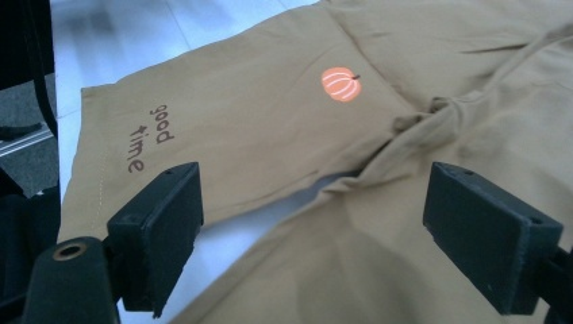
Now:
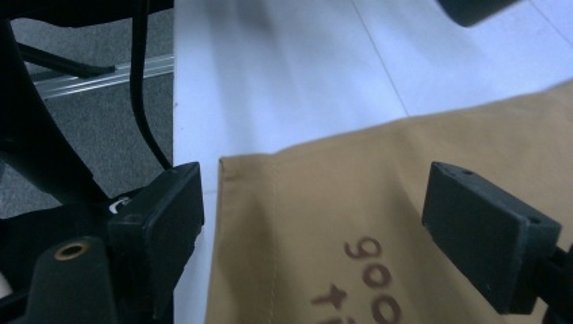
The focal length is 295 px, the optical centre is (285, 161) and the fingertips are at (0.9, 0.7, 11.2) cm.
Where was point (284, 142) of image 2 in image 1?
[121, 76]
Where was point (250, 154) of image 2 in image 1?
[100, 85]
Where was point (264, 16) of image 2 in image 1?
[109, 20]
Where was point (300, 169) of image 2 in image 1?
[129, 86]
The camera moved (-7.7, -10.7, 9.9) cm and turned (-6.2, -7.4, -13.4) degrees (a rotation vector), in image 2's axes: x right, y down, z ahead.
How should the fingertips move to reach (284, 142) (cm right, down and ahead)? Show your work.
Same point in image 1: (121, 76)
Lens distortion: small
Without the rotation = (121, 76) rotated by (6.2, 7.4, 13.4) degrees = (189, 15)
Parallax in y = 15 - 142 = -127 px
Pixels from centre = 15 - 161 = -146 px
Depth = (focal length × move down - pixels from centre × move ahead) / parallax = (295 × (-10.7) - (-146) × 9.9) / (-127) = (-3156.5 - (-1445.4)) / (-127) = -1711.1 / (-127) = 13.5 cm
Right of the camera = (x - centre x) × depth / focal length = (284 - 285) × 13.5 / 295 = 0.0 cm
Down from the camera = (y - centre y) × depth / focal length = (142 - 161) × 13.5 / 295 = -0.9 cm
From the fingertips = (right, down, depth) - fingertips = (0.0, -0.9, 13.5) - (0.9, 0.7, 11.2) = (-0.9, -1.6, 2.3) cm
Between the fingers? no
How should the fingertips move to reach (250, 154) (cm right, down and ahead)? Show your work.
Same point in image 1: (100, 85)
Lens distortion: small
Without the rotation = (100, 85) rotated by (6.2, 7.4, 13.4) degrees = (168, 20)
Parallax in y = 20 - 154 = -134 px
Pixels from centre = 20 - 161 = -141 px
Depth = (focal length × move down - pixels from centre × move ahead) / parallax = (295 × (-10.7) - (-141) × 9.9) / (-134) = (-3156.5 - (-1395.9)) / (-134) = -1760.6 / (-134) = 13.1 cm
Right of the camera = (x - centre x) × depth / focal length = (250 - 285) × 13.1 / 295 = -1.6 cm
Down from the camera = (y - centre y) × depth / focal length = (154 - 161) × 13.1 / 295 = -0.3 cm
From the fingertips = (right, down, depth) - fingertips = (-1.6, -0.3, 13.1) - (0.9, 0.7, 11.2) = (-2.5, -1.0, 1.9) cm
Between the fingers? no
